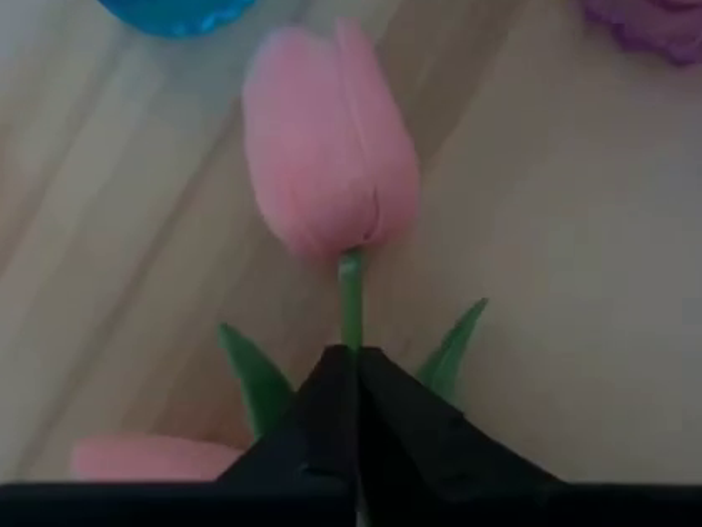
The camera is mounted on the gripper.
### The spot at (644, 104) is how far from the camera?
~5.1 inches.

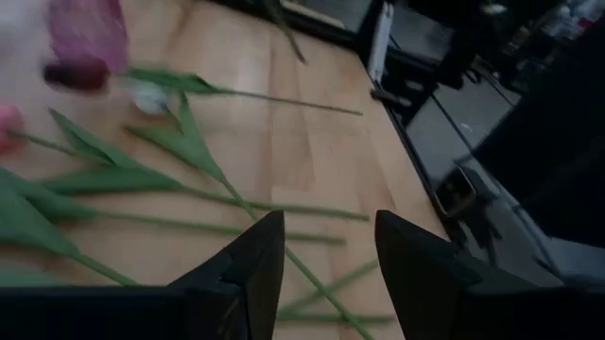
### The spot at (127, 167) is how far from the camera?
~9.4 inches.

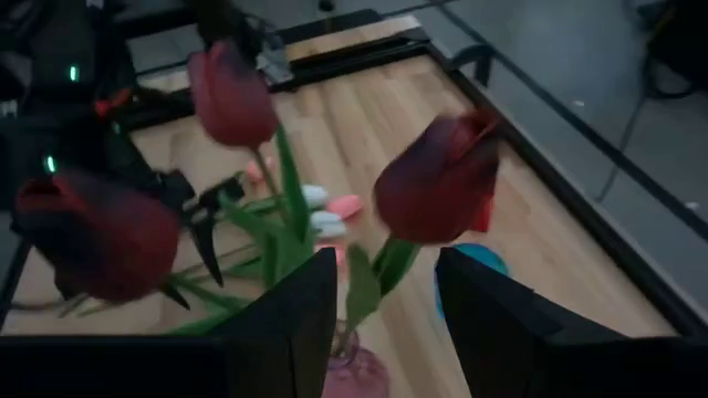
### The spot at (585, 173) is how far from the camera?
~60.4 inches.

